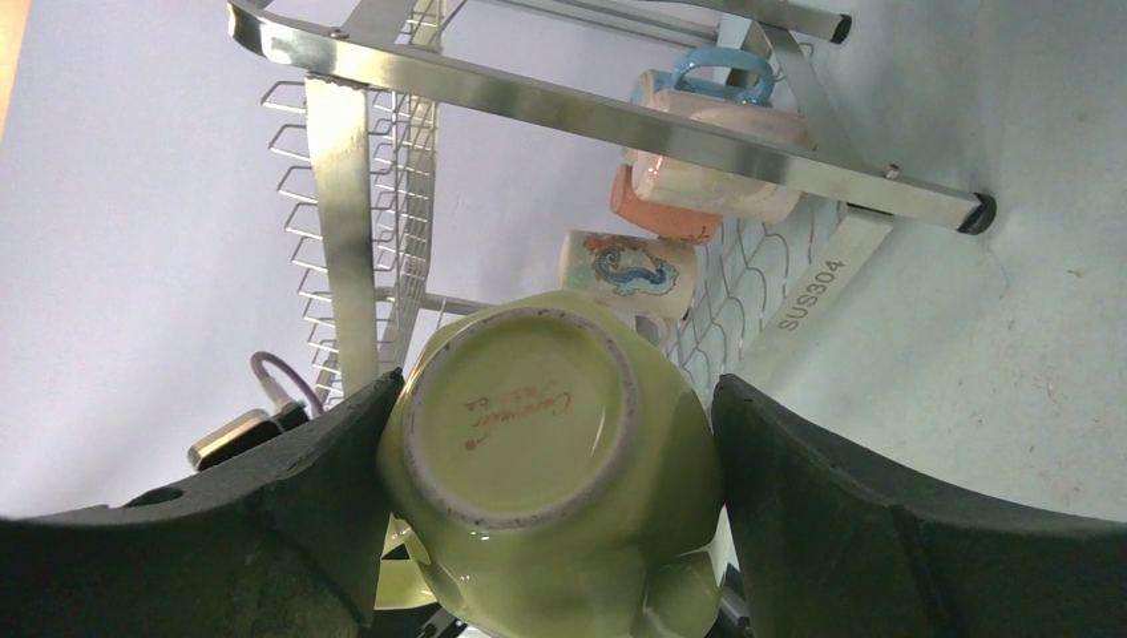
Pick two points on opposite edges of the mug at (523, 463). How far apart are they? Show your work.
Actual size ≈ 6.8 cm
Edge pixels: (376, 463), (718, 463)
Size in the image = 718 - 376 = 342 px
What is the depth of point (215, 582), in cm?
6.3
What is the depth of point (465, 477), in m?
0.102
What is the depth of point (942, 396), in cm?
32.5
